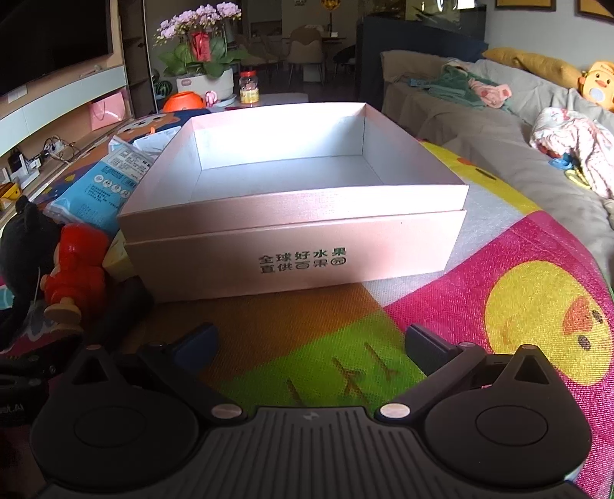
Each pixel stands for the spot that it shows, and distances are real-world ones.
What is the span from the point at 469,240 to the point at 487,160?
0.59 meters

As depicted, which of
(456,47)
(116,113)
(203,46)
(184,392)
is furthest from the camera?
(116,113)

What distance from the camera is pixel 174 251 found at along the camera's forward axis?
144 mm

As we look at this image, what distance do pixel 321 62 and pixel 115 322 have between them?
13.168ft

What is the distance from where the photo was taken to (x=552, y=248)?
191mm

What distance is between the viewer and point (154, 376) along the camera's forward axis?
70 mm

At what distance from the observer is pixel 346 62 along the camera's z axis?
10.517ft

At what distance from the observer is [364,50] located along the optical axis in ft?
5.23

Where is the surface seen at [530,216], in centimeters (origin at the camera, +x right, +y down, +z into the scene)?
(22.2, -4.3, 22.5)

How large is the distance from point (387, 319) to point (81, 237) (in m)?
0.21

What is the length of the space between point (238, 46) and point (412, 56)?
125.30 inches

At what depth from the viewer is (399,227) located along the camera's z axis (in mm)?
157

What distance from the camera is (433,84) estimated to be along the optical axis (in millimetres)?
1154

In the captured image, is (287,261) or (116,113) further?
(116,113)

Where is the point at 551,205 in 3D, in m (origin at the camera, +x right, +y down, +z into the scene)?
(0.505, -0.113, 0.436)

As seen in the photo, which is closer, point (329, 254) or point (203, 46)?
point (329, 254)

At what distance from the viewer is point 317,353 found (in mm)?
147

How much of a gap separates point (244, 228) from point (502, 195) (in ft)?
0.89

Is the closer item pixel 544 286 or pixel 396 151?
pixel 544 286

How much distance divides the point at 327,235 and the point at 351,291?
0.04 m

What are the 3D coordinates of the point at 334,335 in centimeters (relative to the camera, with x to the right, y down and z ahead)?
(1.3, 4.3, 15.6)

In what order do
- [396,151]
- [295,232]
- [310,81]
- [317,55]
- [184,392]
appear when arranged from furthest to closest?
[310,81], [317,55], [396,151], [295,232], [184,392]

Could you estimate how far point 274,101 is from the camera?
3.550ft
